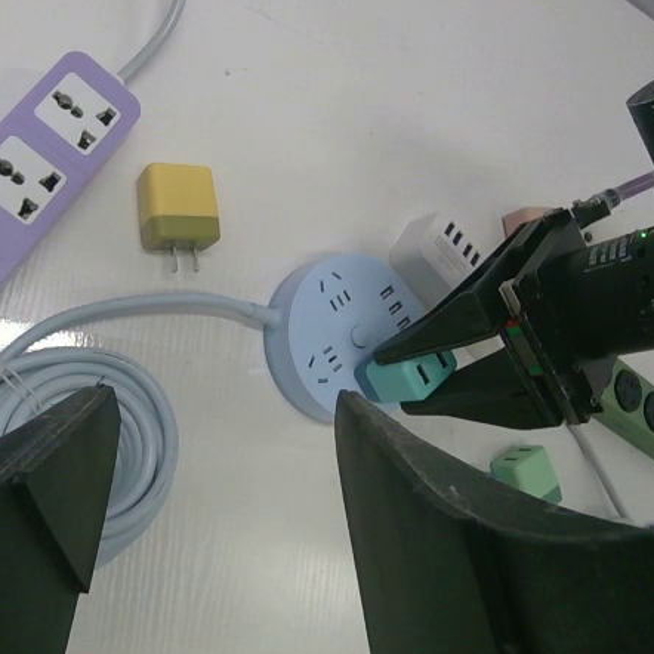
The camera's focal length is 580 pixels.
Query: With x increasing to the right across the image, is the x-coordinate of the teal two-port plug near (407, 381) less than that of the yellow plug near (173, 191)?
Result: no
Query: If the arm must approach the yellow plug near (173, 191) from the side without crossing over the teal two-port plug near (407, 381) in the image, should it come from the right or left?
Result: left
